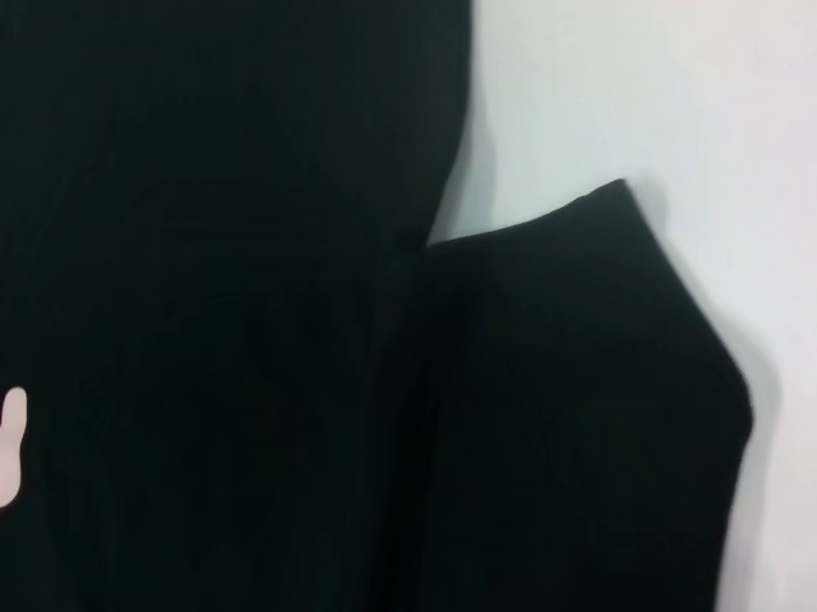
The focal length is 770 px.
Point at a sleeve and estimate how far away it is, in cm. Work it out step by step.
Position in the image: (575, 422)
Opposite edges: (387, 396), (748, 396)
Size in pixels = 748 − 387 = 361 px
True size ≈ 10.6 cm
Distance from the camera = focal length × true size ÷ size in pixels = 770 × 10.6 ÷ 361 = 22.6 cm
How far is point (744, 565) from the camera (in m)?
0.196
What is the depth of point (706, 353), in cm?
21.6
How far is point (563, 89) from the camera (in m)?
0.264
